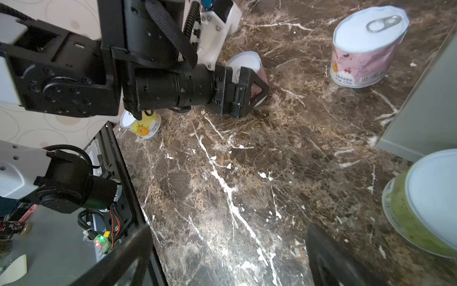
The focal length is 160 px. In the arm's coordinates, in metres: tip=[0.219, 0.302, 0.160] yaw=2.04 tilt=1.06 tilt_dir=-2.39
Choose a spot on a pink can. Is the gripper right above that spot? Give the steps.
Pink can: pixel (369, 35)
Where the gripper would land: (276, 236)
Gap right in the picture ≈ 0.161 m
Gap up in the picture ≈ 0.204 m
Picture right, in the arm's axes = (cos(yaw), sin(yaw)) = (cos(2.04), sin(2.04)) = (-0.452, 0.892)
Picture up, in the arm's axes = (-sin(yaw), cos(yaw)) = (-0.892, -0.452)
Move = gap right · picture right + gap up · picture up = 0.161 · (-0.452, 0.892) + 0.204 · (-0.892, -0.452) = (-0.255, 0.051) m
Goal = tip + move = (0.219, 0.302) + (-0.255, 0.051) = (-0.036, 0.353) m
Length of the move = √((-0.255)² + 0.051²) = 0.260 m
Lined up (within 0.02 m)? 0.260 ≥ 0.02, so no
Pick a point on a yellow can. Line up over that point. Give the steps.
Yellow can: pixel (145, 127)
Where the gripper would land: (276, 236)
Gap right in the picture ≈ -0.280 m
Gap up in the picture ≈ 0.225 m
Picture right, in the arm's axes = (cos(yaw), sin(yaw)) = (cos(2.04), sin(2.04)) = (-0.452, 0.892)
Picture up, in the arm's axes = (-sin(yaw), cos(yaw)) = (-0.892, -0.452)
Move = gap right · picture right + gap up · picture up = -0.280 · (-0.452, 0.892) + 0.225 · (-0.892, -0.452) = (-0.074, -0.351) m
Goal = tip + move = (0.219, 0.302) + (-0.074, -0.351) = (0.145, -0.049) m
Length of the move = √((-0.074)² + (-0.351)²) = 0.359 m
Lined up to begin with (within 0.02 m)? 0.359 ≥ 0.02, so no
